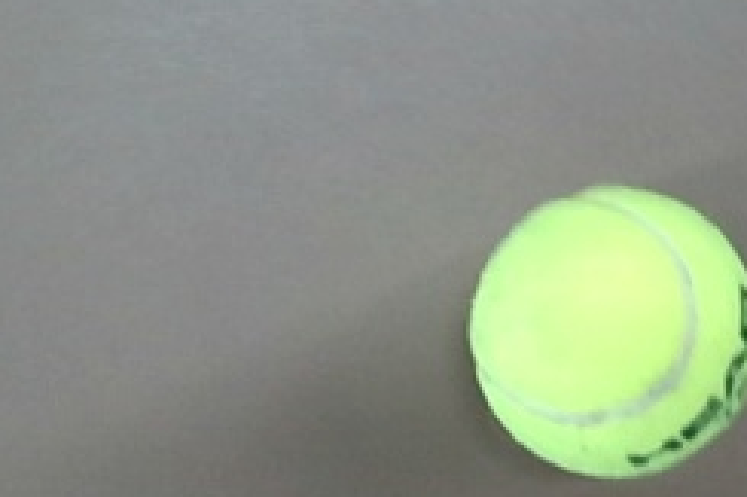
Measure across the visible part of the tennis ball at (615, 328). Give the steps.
Actual size ≈ 6.6 cm
Edge pixels: (615, 187), (615, 477)
Size in pixels = 477 - 187 = 290 px
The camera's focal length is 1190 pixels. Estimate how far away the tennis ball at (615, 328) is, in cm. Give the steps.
Depth = focal length · actual size / size in pixels = 1190 · 6.6 / 290 = 27.1 cm
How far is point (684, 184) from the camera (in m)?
0.302
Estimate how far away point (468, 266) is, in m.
0.303
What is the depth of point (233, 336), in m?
0.305
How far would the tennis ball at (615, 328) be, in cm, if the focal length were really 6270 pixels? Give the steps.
Depth = focal length · actual size / size in pixels = 6270 · 6.6 / 290 = 142.7 cm
